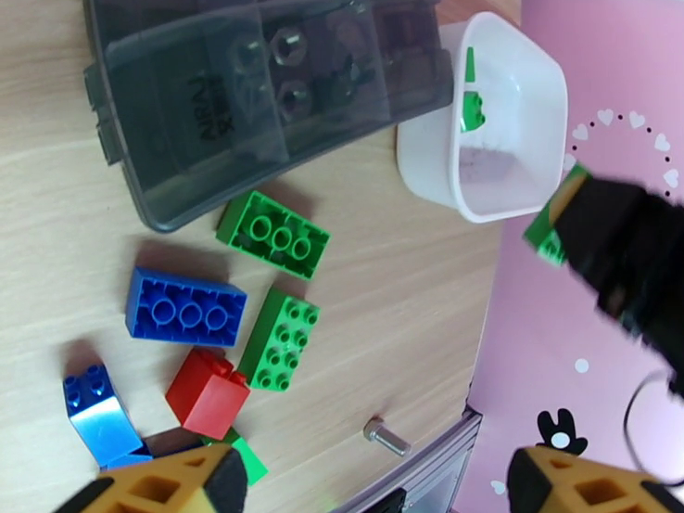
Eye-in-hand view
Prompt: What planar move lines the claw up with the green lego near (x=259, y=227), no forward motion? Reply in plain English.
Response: 2.6 inches to the left and 0.5 inches up in the end effector's frame.

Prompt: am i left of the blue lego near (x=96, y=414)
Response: No.

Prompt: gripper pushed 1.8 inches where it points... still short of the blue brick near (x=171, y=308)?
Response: Yes.

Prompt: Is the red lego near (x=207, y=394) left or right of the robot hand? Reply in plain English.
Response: The answer is left.

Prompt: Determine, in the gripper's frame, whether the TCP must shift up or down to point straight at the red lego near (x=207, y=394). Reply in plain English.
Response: For pointing at the red lego near (x=207, y=394), the required vertical shift in the end effector's frame is down.

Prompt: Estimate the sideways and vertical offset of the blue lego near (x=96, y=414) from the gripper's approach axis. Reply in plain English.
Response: The alignment correction needed for the blue lego near (x=96, y=414) in the gripper frame is 5.5 inches to the left and 1.6 inches down.

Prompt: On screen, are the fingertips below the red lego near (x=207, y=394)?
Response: Yes.

